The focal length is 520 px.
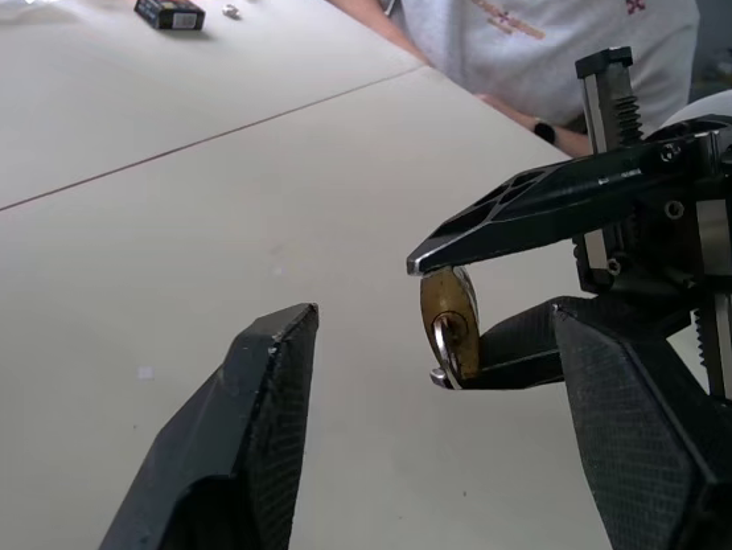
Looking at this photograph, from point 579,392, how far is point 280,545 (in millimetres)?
52

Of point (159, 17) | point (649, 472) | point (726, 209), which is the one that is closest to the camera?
point (649, 472)

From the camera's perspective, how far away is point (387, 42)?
63.3 centimetres

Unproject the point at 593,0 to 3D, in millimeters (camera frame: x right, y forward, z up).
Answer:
(301, 672, 363)

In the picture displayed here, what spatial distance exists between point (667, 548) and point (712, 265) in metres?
0.09

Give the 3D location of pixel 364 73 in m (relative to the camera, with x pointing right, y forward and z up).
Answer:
(-0.002, 0.508, 0.196)

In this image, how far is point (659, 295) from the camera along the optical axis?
5.40 inches

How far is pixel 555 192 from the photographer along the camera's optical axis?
0.12 meters

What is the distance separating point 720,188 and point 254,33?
429 mm

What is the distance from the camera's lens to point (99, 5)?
376mm

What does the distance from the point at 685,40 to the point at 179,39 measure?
0.64 m

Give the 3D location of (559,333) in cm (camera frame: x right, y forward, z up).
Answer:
(3.6, 9.4, -1.1)

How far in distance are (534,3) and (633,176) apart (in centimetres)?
68.8

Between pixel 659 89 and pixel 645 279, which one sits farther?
pixel 659 89

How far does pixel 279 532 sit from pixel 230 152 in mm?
289

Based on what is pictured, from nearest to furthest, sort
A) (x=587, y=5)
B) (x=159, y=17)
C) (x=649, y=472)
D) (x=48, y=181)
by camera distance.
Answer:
(x=649, y=472) → (x=48, y=181) → (x=159, y=17) → (x=587, y=5)

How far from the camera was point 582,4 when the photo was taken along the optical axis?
2.225ft

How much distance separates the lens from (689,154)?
123 mm

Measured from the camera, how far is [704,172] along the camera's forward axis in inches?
4.81

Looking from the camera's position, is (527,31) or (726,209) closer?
(726,209)

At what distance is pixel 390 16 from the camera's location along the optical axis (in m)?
0.76

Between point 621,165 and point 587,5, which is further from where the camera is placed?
point 587,5

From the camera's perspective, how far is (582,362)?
0.08 m
